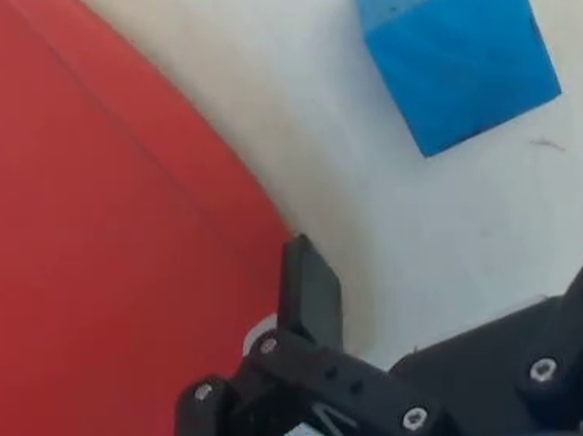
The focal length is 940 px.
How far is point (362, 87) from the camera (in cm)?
35.2
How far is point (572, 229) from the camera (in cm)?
39.6
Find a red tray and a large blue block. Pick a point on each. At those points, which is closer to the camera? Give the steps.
Red tray: pixel (55, 248), depth ≈ 38.5 cm
Large blue block: pixel (452, 38), depth ≈ 29.1 cm
Compare the depths: 29.1 < 38.5
Closer: large blue block
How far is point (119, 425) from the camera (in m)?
0.447
